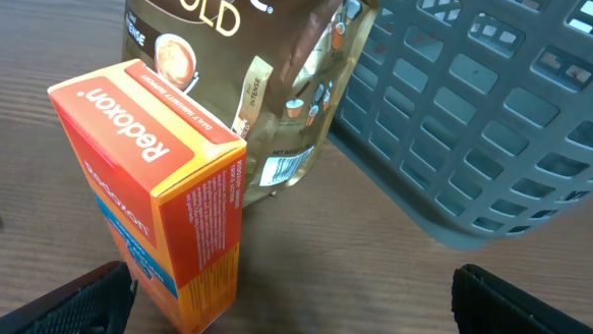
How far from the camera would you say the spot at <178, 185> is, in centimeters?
Roughly 10.0 cm.
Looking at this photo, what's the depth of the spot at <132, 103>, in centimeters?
Approximately 12.0 cm.
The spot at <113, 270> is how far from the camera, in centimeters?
Close to 8.6 cm.
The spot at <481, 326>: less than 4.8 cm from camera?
No
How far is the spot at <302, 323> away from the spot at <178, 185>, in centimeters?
The distance is about 15.5 cm.
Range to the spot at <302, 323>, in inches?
Roughly 8.5 in.
